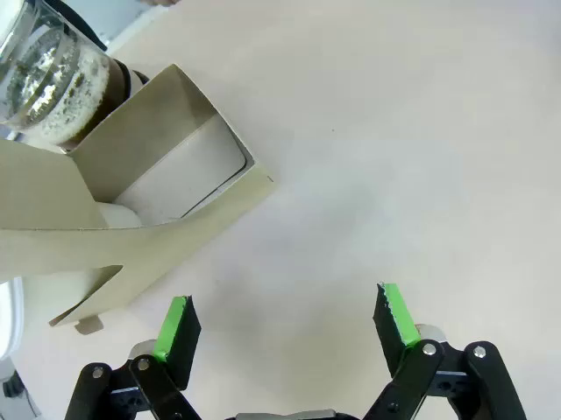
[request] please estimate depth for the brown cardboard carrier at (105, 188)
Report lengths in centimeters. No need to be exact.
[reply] 23
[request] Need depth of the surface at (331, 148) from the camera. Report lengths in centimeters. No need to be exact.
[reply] 24
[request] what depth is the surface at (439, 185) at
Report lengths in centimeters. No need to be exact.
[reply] 22
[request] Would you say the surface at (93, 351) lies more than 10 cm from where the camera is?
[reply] yes
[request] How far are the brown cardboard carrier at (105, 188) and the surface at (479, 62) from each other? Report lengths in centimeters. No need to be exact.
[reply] 35
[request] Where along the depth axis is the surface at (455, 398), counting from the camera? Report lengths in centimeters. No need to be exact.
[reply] 8
